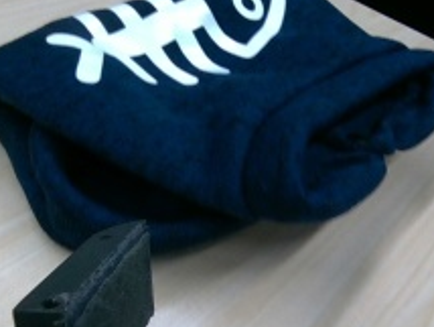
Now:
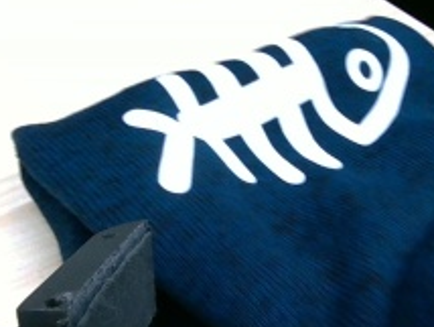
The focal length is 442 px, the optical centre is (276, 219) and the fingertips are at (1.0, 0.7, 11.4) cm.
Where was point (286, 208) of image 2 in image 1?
[182, 98]
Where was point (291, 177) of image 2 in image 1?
[186, 81]
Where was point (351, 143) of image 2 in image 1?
[238, 57]
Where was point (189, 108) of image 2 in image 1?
[101, 36]
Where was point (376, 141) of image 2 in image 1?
[257, 54]
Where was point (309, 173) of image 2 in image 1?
[201, 78]
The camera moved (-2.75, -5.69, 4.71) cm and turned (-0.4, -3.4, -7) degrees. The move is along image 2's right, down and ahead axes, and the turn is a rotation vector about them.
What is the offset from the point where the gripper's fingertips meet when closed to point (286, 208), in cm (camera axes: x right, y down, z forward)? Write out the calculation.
Match in image 1: (182, 98)
Lens distortion: small
With the camera's turn undone = (182, 98) rotated by (0.4, 3.4, 7) degrees = (224, 87)
Shift in y = 87 - 208 = -121 px
Pixels from centre = 87 - 219 = -132 px
Depth = (focal length × move down - pixels from centre × move ahead) / shift = (442 × (-5.69) - (-132) × 4.71) / (-121) = (-2514.98 - (-621.72)) / (-121) = -1893.26 / (-121) = 15.6 cm
Right of the camera = (x - centre x) × depth / focal length = (286 - 276) × 15.6 / 442 = 0.4 cm
Down from the camera = (y - centre y) × depth / focal length = (208 - 219) × 15.6 / 442 = -0.4 cm
From the fingertips = (right, down, depth) - fingertips = (0.4, -0.4, 15.6) - (1.0, 0.7, 11.4) = (-0.6, -1.1, 4.2) cm
Between the fingers? no
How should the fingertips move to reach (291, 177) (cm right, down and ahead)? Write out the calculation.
Match in image 1: (186, 81)
Lens distortion: small
With the camera's turn undone = (186, 81) rotated by (0.4, 3.4, 7) degrees = (230, 71)
Shift in y = 71 - 177 = -106 px
Pixels from centre = 71 - 219 = -148 px
Depth = (focal length × move down - pixels from centre × move ahead) / shift = (442 × (-5.69) - (-148) × 4.71) / (-106) = (-2514.98 - (-697.08)) / (-106) = -1817.9 / (-106) = 17.2 cm
Right of the camera = (x - centre x) × depth / focal length = (291 - 276) × 17.2 / 442 = 0.6 cm
Down from the camera = (y - centre y) × depth / focal length = (177 - 219) × 17.2 / 442 = -1.6 cm
From the fingertips = (right, down, depth) - fingertips = (0.6, -1.6, 17.2) - (1.0, 0.7, 11.4) = (-0.4, -2.3, 5.8) cm
Between the fingers? no
